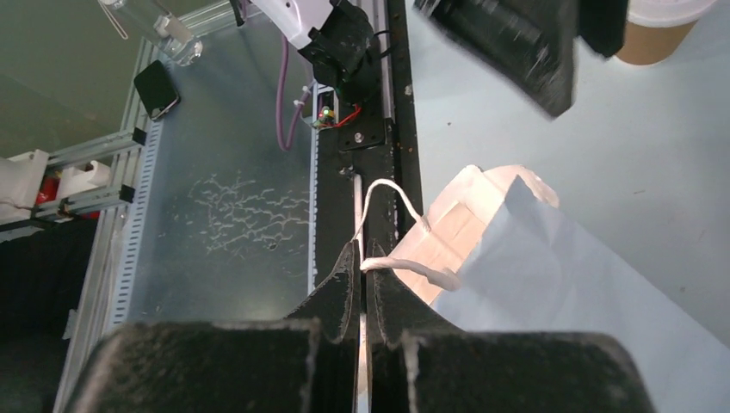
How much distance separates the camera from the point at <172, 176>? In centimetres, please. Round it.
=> 67 cm
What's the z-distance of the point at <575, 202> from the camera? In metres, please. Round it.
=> 0.42 m
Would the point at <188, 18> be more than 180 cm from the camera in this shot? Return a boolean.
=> false
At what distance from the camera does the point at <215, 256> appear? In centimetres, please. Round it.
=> 57 cm
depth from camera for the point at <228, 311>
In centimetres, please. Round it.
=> 53 cm
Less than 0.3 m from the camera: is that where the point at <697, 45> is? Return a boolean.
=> false
